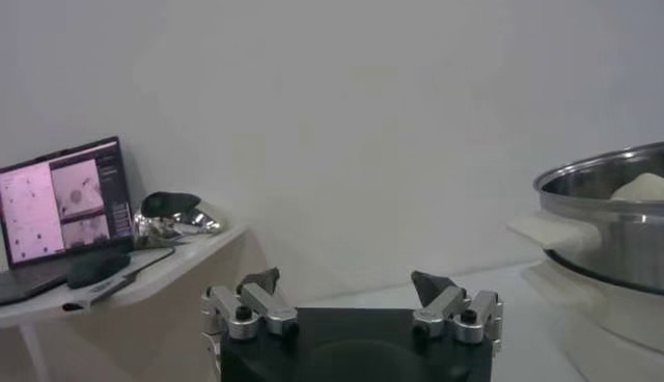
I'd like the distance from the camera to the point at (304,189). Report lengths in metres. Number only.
0.730
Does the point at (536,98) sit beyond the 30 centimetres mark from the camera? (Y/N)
Y
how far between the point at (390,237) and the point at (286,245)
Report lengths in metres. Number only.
0.227
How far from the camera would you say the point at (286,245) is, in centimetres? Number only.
75.6
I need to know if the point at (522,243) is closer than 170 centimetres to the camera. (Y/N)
Y
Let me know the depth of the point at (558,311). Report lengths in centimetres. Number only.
50.8
